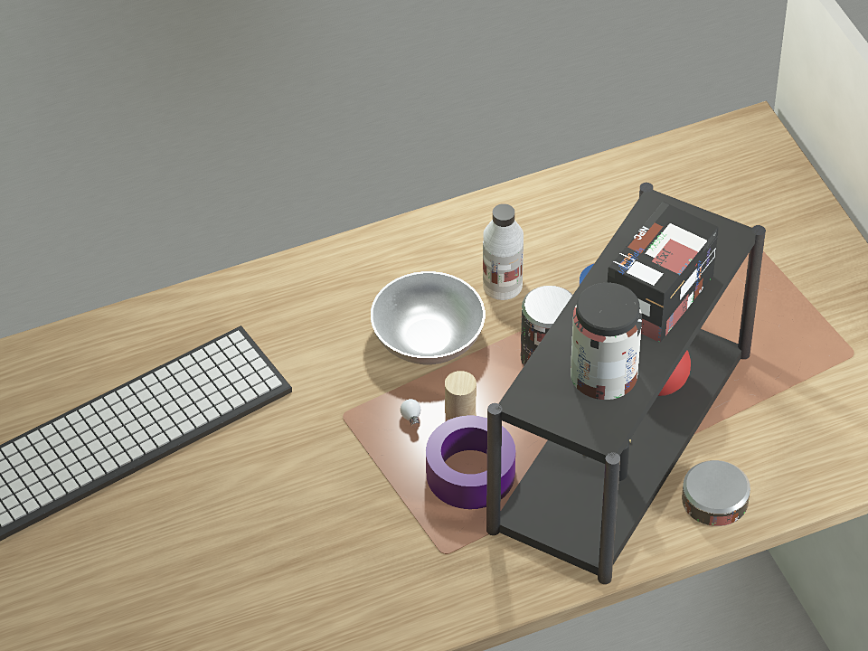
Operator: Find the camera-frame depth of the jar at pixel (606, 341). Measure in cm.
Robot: Approximately 310 cm
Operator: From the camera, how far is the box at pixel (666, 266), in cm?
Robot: Approximately 321 cm
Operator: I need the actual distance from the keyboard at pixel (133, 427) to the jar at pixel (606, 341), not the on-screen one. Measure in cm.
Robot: Approximately 70 cm
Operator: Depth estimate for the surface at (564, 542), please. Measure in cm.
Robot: Approximately 334 cm
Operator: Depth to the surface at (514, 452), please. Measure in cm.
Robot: Approximately 339 cm
